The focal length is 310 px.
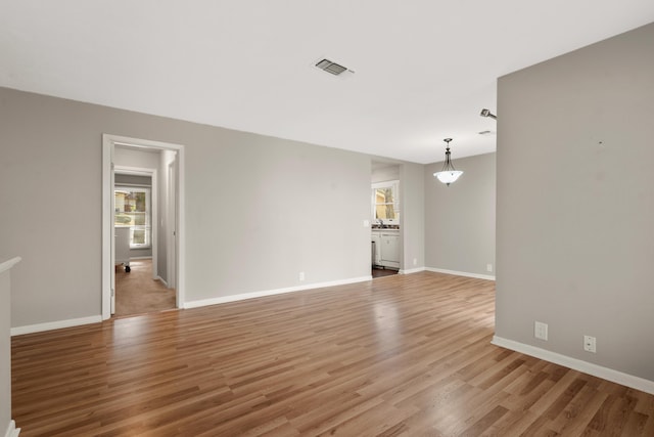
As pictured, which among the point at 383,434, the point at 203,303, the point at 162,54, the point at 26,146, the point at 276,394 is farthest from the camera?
the point at 203,303

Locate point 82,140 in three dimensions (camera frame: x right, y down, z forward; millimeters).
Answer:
(-2871, -911, 3646)

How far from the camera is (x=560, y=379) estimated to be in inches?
92.7

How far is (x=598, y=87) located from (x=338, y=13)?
2.11 metres

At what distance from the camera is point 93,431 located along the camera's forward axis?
1.76m

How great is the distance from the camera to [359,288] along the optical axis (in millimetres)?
5641

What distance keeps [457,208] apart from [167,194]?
6.17 metres

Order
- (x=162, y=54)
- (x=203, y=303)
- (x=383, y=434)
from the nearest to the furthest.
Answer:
(x=383, y=434)
(x=162, y=54)
(x=203, y=303)

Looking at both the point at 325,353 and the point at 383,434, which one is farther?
the point at 325,353

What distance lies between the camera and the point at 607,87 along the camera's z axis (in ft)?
7.86

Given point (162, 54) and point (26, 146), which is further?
point (26, 146)

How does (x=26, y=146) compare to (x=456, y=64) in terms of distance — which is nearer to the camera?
(x=456, y=64)

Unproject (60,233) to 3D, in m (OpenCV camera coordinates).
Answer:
(-3.02, 0.17, 3.53)

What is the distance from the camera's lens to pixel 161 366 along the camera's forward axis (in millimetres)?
2582

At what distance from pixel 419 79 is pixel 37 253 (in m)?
4.47

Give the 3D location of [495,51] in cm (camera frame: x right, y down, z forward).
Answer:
(140, -139, 260)

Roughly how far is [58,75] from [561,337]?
16.9ft

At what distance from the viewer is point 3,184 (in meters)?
3.26

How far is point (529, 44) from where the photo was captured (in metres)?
2.49

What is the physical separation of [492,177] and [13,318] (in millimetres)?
7734

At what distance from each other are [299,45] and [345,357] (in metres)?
2.66

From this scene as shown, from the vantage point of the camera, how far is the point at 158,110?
3916mm

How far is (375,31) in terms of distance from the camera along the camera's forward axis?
2309 mm
